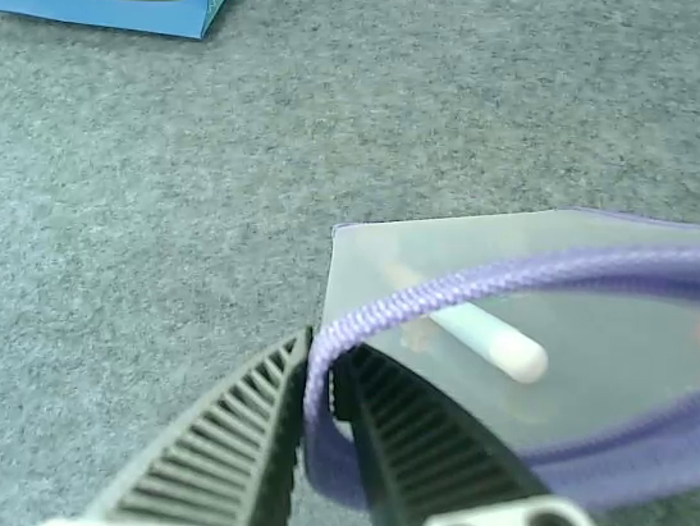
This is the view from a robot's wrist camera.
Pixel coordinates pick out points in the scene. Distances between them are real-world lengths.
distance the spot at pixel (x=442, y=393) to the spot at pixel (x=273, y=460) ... 36 mm
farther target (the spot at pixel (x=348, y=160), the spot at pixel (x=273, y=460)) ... The spot at pixel (x=348, y=160)
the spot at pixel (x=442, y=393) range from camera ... 112 mm
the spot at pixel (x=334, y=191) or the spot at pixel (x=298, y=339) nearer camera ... The spot at pixel (x=298, y=339)
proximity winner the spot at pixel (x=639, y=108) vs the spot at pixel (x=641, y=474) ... The spot at pixel (x=641, y=474)
